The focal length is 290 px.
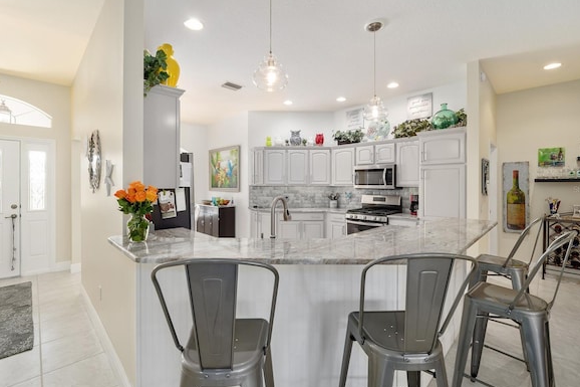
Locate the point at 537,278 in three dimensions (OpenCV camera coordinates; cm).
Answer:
(341, 117, 406)

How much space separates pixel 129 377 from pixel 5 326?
6.23 ft

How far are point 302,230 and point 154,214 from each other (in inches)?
134

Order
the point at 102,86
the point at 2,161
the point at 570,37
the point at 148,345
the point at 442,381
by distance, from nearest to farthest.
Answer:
the point at 442,381, the point at 148,345, the point at 102,86, the point at 570,37, the point at 2,161

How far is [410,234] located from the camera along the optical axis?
207 centimetres

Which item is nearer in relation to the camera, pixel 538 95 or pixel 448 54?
pixel 448 54

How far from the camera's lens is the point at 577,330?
273cm

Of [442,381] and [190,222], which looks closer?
[442,381]

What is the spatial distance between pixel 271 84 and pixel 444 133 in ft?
8.99

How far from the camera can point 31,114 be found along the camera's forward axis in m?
4.29

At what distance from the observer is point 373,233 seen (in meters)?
2.10

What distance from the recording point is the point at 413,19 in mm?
2631

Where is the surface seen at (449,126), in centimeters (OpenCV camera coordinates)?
(217, -92, 397)

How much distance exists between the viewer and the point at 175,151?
229 centimetres

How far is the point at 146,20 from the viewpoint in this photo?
263 centimetres

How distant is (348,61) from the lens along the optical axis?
3.53 meters

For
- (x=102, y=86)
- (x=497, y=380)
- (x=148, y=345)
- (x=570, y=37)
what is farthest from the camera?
(x=570, y=37)

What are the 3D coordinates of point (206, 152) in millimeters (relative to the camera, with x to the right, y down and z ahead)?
(-2111, -1041, 7297)

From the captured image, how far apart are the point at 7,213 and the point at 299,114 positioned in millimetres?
5039

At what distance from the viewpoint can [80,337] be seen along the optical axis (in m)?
2.62

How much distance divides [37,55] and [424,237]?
4599mm

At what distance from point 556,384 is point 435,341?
5.38ft

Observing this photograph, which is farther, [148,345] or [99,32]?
[99,32]
